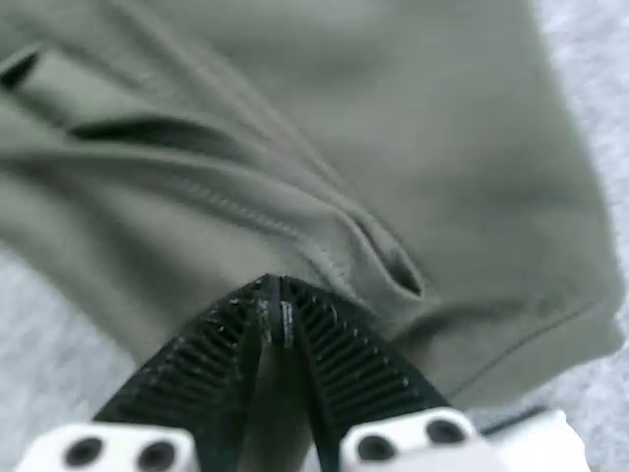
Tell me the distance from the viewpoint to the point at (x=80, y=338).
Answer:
Approx. 12.9 cm.
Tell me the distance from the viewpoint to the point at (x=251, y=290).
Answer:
Approx. 12.3 cm.
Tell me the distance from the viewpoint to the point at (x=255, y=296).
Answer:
Approx. 12.1 cm.
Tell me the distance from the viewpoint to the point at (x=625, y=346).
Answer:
Approx. 14.9 cm.
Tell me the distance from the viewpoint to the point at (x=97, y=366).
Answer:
Approx. 13.3 cm.
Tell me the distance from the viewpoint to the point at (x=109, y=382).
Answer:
Approx. 13.6 cm.
